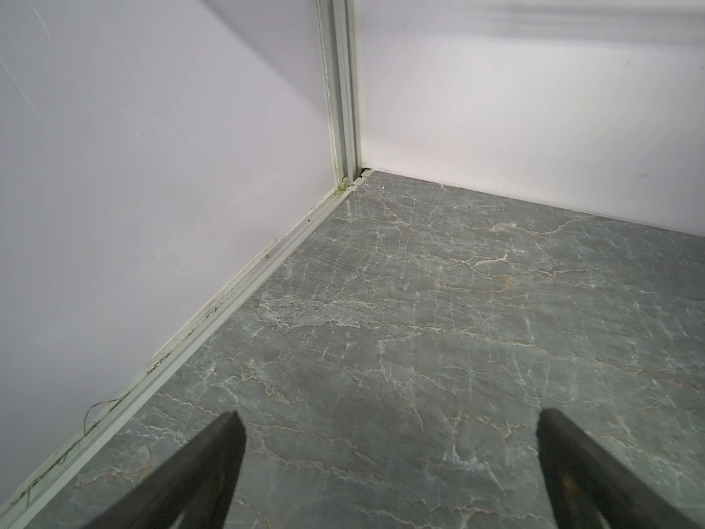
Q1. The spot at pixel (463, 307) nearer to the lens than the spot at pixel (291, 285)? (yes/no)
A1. Yes

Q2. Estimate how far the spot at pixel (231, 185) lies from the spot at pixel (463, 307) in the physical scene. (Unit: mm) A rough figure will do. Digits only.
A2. 265

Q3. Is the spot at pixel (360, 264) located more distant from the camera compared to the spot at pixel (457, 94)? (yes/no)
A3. No

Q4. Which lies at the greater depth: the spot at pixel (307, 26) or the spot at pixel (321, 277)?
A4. spot at pixel (307, 26)

